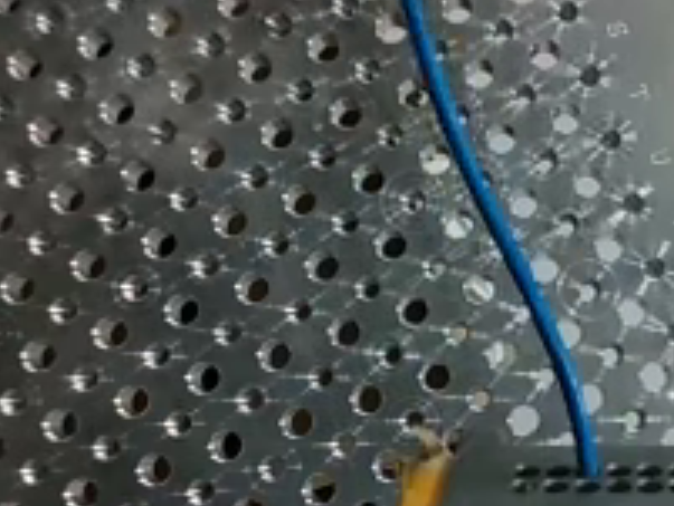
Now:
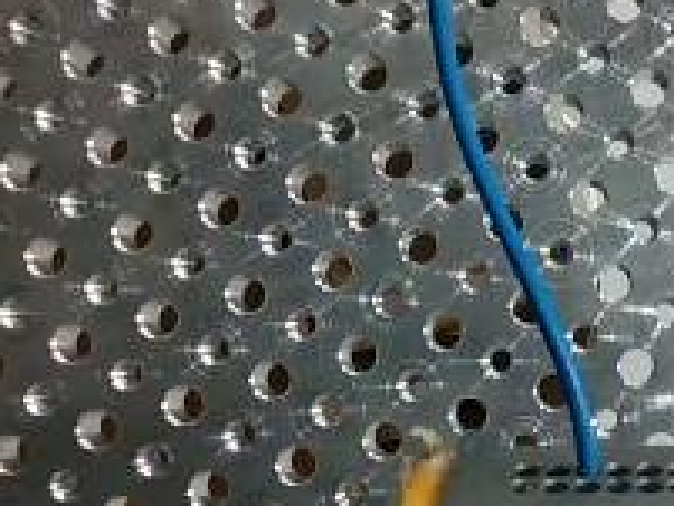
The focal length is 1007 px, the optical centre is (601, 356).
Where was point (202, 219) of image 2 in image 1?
[140, 479]
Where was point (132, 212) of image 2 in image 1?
[81, 477]
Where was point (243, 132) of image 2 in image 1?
[172, 406]
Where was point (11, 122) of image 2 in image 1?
out of view
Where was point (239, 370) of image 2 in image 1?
out of view
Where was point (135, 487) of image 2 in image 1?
out of view
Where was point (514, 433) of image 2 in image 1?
out of view
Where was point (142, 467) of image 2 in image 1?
out of view
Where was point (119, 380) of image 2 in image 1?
out of view
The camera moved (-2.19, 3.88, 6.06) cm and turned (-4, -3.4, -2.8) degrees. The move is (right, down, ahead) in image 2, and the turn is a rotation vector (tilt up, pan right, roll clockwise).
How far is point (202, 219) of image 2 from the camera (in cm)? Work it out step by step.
In image 1: (140, 479)
Lens distortion: small
With the camera's turn undone = (140, 479) rotated by (4, 3.4, 2.8) degrees = (209, 385)
Disparity in y = 385 - 219 = 166 px
Pixels from centre = 385 - 356 = 29 px
Depth = (focal length · move down - pixels from centre · move ahead) / disparity = (1007 · 3.88 - 29 · 6.06) / 166 = (3907.16 - 175.74) / 166 = 3731.42 / 166 = 22.5 cm
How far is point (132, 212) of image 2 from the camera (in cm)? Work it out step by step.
In image 1: (81, 477)
Lens distortion: small
With the camera's turn undone = (81, 477) rotated by (4, 3.4, 2.8) degrees = (153, 381)
Disparity in y = 381 - 212 = 169 px
Pixels from centre = 381 - 356 = 25 px
Depth = (focal length · move down - pixels from centre · move ahead) / disparity = (1007 · 3.88 - 25 · 6.06) / 169 = (3907.16 - 151.5) / 169 = 3755.66 / 169 = 22.2 cm
